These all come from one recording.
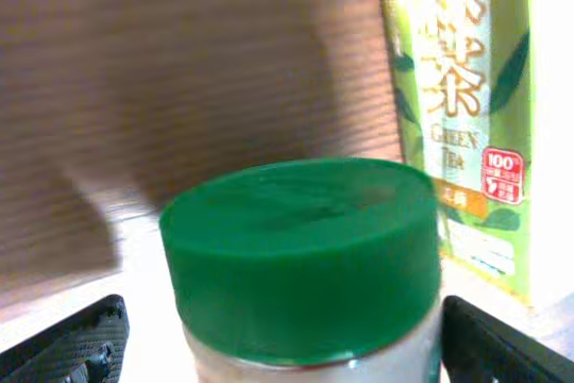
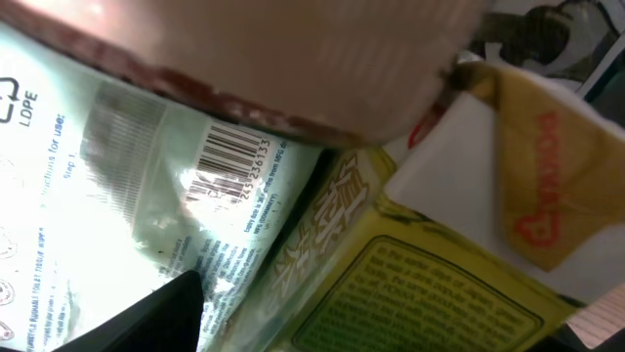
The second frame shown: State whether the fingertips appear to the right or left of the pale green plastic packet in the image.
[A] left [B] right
B
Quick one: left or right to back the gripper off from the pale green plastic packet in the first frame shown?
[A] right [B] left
B
